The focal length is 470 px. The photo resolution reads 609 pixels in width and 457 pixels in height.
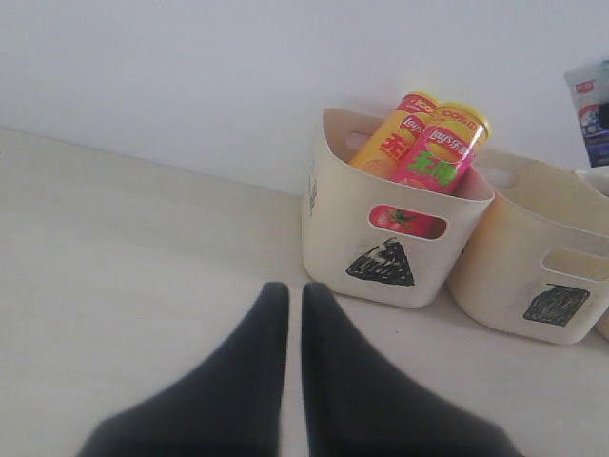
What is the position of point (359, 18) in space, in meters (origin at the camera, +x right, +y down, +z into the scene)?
(0.069, -0.229, 0.571)

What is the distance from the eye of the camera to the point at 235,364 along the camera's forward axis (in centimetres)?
7.6

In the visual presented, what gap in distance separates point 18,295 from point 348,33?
0.449 meters

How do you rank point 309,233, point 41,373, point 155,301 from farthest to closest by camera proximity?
point 309,233 > point 155,301 > point 41,373

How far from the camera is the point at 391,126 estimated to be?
0.578 meters

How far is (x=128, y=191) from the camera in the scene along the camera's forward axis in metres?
0.571

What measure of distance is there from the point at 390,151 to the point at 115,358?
368 millimetres

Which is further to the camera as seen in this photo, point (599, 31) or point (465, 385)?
point (599, 31)

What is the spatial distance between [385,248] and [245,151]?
0.283 m

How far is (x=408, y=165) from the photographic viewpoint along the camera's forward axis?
0.515 metres

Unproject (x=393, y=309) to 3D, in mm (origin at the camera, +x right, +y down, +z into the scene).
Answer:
(95, 107, 490)

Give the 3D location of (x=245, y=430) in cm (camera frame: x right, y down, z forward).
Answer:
(-0.6, 2.5, 5.4)

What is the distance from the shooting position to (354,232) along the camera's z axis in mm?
451

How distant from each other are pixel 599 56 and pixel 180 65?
0.528 meters

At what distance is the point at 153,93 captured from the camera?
0.616 meters

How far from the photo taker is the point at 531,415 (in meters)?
0.402

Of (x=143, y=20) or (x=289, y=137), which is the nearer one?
(x=143, y=20)

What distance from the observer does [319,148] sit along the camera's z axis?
0.513 meters

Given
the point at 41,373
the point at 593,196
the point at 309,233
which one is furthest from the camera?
the point at 593,196

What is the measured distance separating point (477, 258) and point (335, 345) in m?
0.451

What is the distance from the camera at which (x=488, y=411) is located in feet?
1.292

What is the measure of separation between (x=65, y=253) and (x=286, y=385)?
23.9 centimetres
